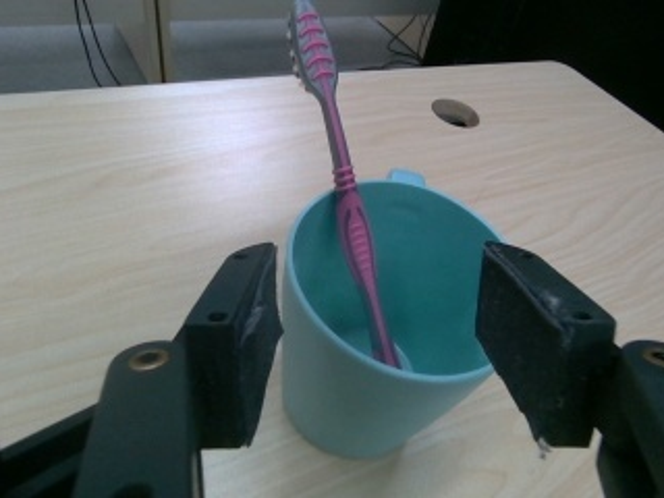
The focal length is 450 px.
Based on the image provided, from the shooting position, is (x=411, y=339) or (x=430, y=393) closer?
(x=430, y=393)

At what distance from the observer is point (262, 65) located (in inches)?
67.11

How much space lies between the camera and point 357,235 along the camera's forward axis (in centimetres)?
17.4

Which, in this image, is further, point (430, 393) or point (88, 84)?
point (88, 84)

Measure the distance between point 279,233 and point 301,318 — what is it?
0.516ft

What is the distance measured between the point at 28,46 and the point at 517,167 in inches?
66.34

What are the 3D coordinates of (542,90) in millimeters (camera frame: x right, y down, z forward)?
(243, -183, 515)

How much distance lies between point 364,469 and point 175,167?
227 mm

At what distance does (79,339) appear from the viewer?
218 millimetres

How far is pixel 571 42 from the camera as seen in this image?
1.194 m

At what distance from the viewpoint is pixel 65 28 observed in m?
1.548

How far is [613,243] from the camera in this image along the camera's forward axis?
1.144 ft

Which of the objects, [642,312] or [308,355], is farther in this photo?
[642,312]

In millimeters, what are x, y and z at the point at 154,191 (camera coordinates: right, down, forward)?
(-115, -37, 293)

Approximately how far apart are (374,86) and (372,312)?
320 mm

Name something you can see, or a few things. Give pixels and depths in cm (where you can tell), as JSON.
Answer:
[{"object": "pink toothbrush", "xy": [347, 198], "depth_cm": 17.0}, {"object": "teal cup", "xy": [384, 320]}]

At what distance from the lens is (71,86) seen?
4.540 feet

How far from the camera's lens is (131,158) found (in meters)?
0.309
